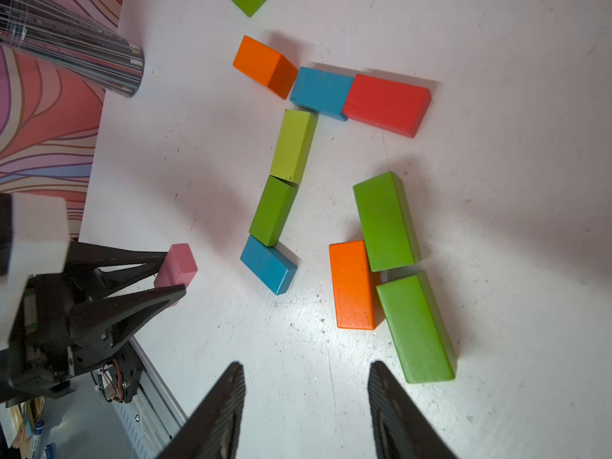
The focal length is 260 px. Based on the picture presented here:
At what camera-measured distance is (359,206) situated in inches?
7.34

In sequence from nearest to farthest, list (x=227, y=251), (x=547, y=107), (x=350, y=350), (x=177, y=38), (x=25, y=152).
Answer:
1. (x=547, y=107)
2. (x=350, y=350)
3. (x=227, y=251)
4. (x=177, y=38)
5. (x=25, y=152)

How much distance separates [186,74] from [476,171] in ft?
1.247

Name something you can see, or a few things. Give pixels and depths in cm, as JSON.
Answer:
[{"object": "orange flat block", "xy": [352, 285], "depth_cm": 18.9}, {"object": "red flat block", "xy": [387, 106], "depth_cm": 19.0}, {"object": "orange cuboid block", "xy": [264, 66], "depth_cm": 24.0}]

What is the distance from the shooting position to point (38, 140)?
0.510 m

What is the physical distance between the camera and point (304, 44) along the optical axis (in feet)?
0.828

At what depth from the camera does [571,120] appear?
14.7 centimetres

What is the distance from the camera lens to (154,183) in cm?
40.2

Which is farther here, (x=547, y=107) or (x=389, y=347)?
(x=389, y=347)

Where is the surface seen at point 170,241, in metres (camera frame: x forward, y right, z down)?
(0.373, -0.195, 0.016)

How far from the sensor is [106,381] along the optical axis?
42.9cm

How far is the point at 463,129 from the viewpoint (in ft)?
0.579

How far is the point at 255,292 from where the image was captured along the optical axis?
28.0cm

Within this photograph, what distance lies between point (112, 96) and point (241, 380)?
60.2 centimetres

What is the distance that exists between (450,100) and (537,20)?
0.191 ft

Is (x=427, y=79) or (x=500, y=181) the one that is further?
(x=427, y=79)

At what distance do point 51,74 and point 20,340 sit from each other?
0.559 meters

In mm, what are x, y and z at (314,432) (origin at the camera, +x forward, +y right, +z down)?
(236, 8, 174)
